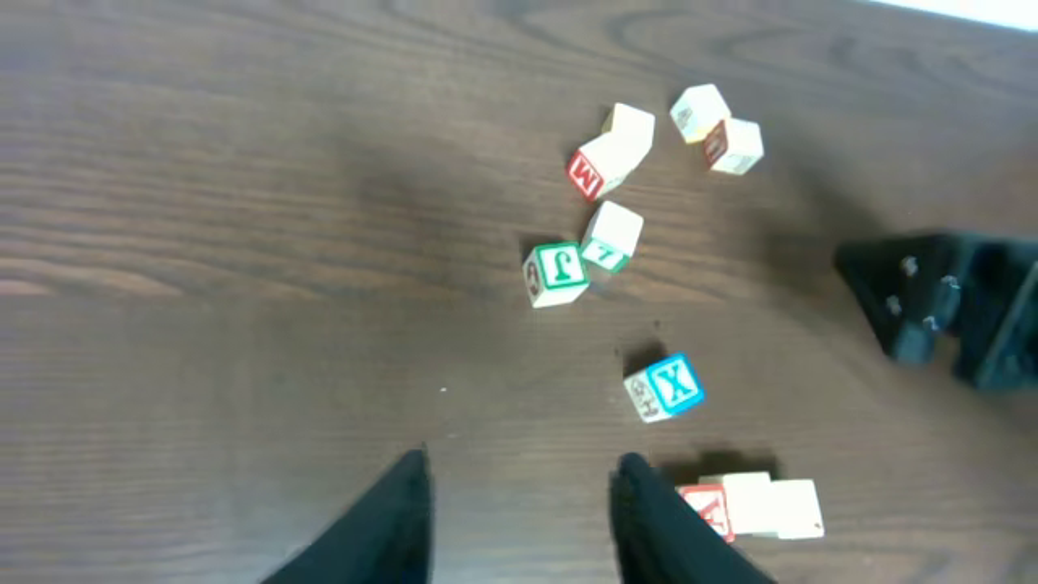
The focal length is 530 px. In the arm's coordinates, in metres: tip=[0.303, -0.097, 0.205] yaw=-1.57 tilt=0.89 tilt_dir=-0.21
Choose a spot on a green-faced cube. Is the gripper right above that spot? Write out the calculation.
Green-faced cube: at (553, 271)
Going straight down, the gripper lands at: (417, 505)
Gap right in the image ~ 0.067 m
Gap up in the image ~ 0.132 m
Image right, in the arm's axes = (cos(yaw), sin(yaw)) = (cos(-1.57), sin(-1.57)) = (0.001, -1.000)
Image up, in the arm's axes = (-sin(yaw), cos(yaw)) = (1.000, 0.001)
Move = gap right * image right + gap up * image up = 0.067 * (0.001, -1.000) + 0.132 * (1.000, 0.001) = (0.132, -0.067) m
Goal = tip + move = (0.303, -0.097) + (0.132, -0.067) = (0.435, -0.164) m
Distance to move = sqrt(0.132**2 + (-0.067)**2) = 0.148 m
Lined up (within 0.02 m)? 0.148 >= 0.02, so no
